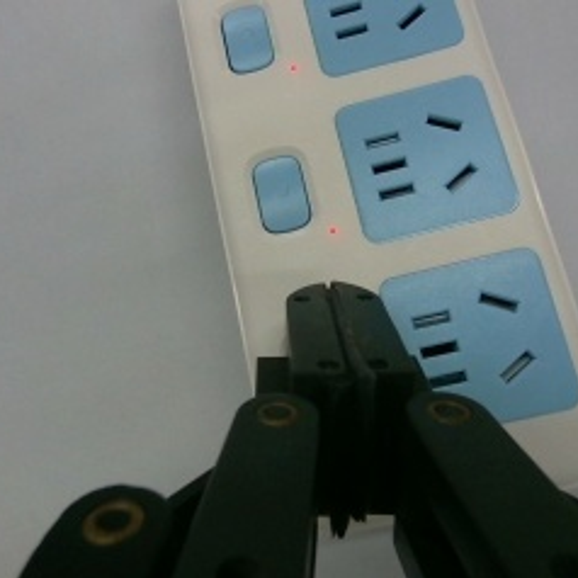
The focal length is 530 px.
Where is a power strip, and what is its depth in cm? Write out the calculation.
Location: (377, 197)
Opposite edges: (232, 272), (542, 210)
Span in the image = sqrt((542 - 232)^2 + (272 - 210)^2) = 316 px
True span ≈ 6.8 cm
Distance from the camera = focal length * true span / span in the image = 530 * 6.8 / 316 = 11.4 cm
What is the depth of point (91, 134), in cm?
16.4
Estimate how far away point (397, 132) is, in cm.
11.9
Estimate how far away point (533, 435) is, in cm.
10.4
